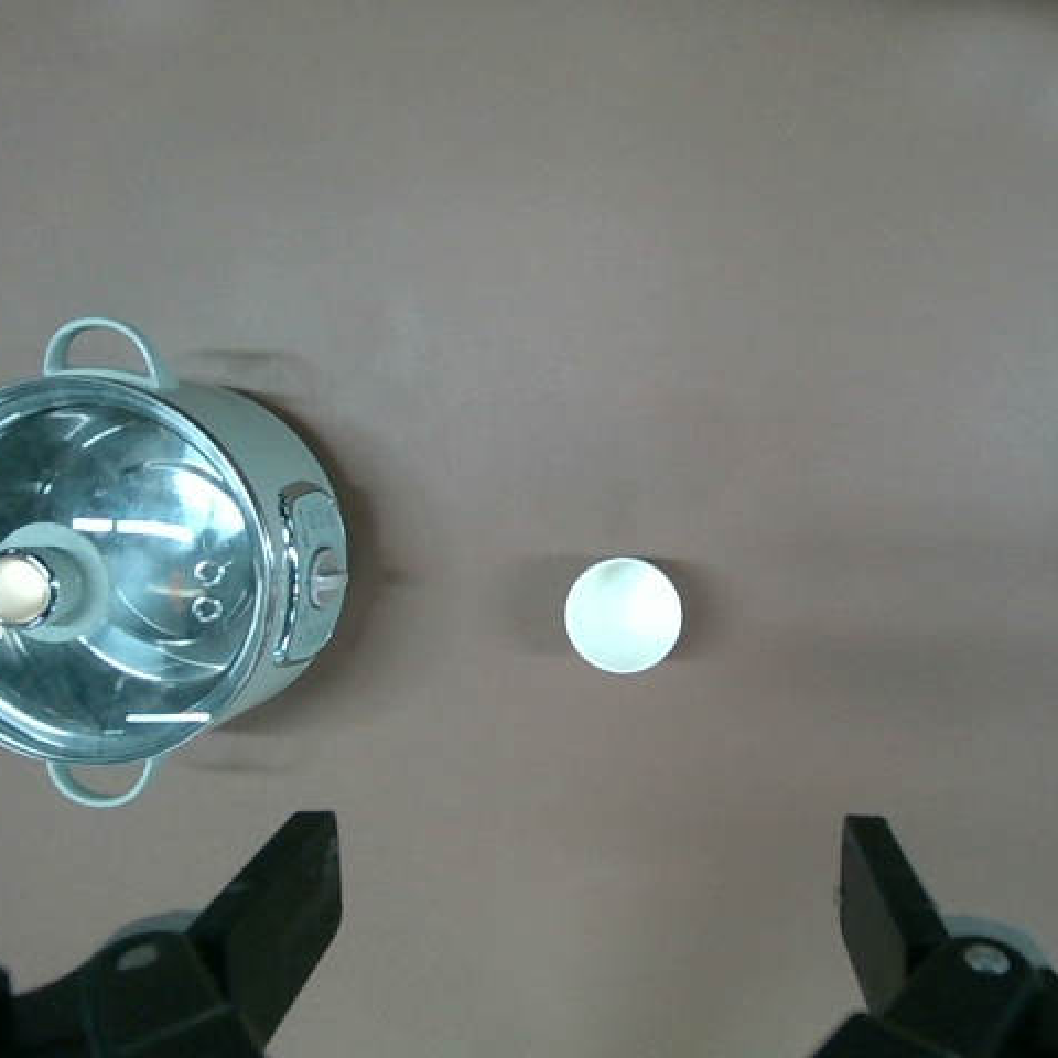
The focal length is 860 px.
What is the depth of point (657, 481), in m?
0.638
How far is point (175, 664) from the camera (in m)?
0.578
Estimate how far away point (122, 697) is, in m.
0.572
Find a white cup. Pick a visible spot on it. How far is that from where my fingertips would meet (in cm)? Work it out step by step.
Where the fingertips would meet: pixel (590, 861), depth ~ 16.4 cm
White cup: pixel (624, 605), depth ~ 57.0 cm
Ahead = object depth - fingertip depth = 57.0 - 16.4 = 40.6 cm
Right of the fingertips ~ -0.2 cm
Down from the fingertips ~ -1.8 cm
Straight-line distance = sqrt(ahead**2 + right**2 + down**2) = sqrt(40.6**2 + (-0.2)**2 + (-1.8)**2) = 40.6 cm
